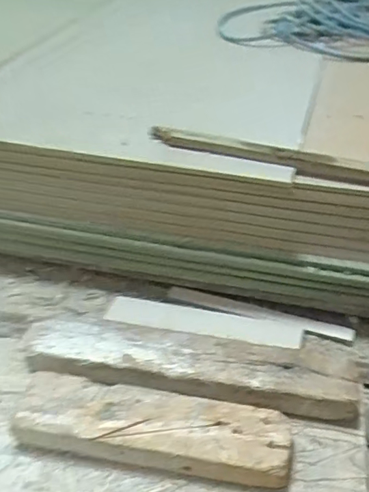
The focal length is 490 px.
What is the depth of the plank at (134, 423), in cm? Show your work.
Edge pixels: (18, 407), (292, 456)
Physical size ≈ 33.1 cm
Size in pixels = √((292 - 18)² + (456 - 407)²) = 278 px
Distance from the camera = focal length · physical size / size in pixels = 490 · 33.1 / 278 = 58.3 cm
